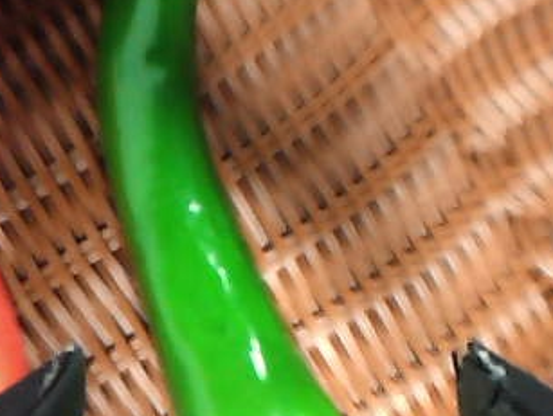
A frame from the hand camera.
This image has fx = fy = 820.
Question: Taking depth into account, what's the distance between the point at (346, 135) and the point at (343, 278) in centimetres? No need to be exact.
Answer: 3 cm

Question: What's the depth to the point at (535, 217) in centimetres? No need to be exact.
Answer: 19 cm

Question: From where this photo was taken, how far away is the point at (150, 267) in centimetres? No need to be exact.
Answer: 16 cm

Question: Give me the range from the camera to the point at (26, 177). (Unit: centimetres) No need to be exact.
Answer: 18 cm

Question: Find the depth of the point at (346, 135). (Unit: centimetres) No need to be exact.
Answer: 19 cm

Question: Could you check which is nearer to the camera, the point at (343, 278) or the point at (226, 398)?
Answer: the point at (226, 398)

